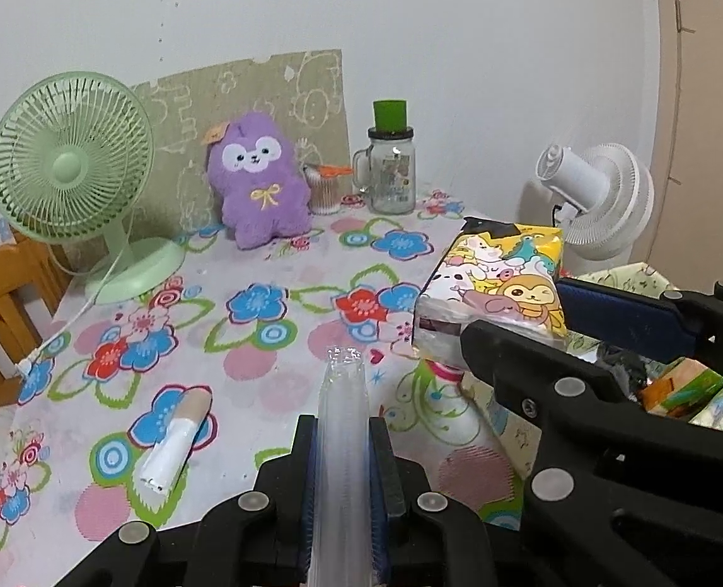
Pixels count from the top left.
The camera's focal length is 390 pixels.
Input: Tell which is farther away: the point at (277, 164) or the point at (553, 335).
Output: The point at (277, 164).
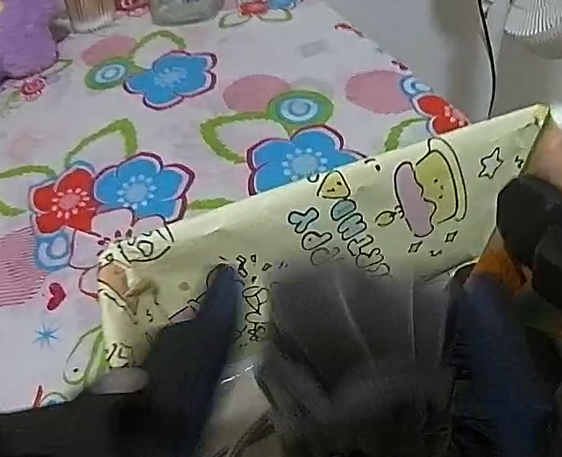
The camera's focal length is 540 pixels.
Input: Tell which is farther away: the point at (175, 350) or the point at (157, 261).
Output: The point at (157, 261).
